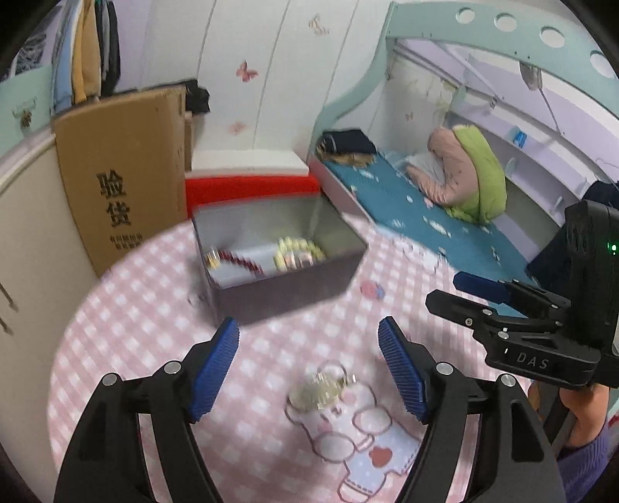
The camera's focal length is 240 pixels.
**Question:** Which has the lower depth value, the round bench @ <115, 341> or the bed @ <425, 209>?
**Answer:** round bench

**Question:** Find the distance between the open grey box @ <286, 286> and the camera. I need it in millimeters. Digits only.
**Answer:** 190

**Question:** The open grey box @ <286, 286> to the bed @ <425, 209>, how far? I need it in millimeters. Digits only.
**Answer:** 1260

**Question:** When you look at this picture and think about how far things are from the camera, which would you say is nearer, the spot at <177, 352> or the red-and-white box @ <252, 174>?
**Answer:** spot at <177, 352>

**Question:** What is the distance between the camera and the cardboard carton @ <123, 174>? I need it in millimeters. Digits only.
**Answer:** 558

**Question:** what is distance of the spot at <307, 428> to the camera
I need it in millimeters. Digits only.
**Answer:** 152

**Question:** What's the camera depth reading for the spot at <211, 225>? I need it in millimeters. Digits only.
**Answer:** 223

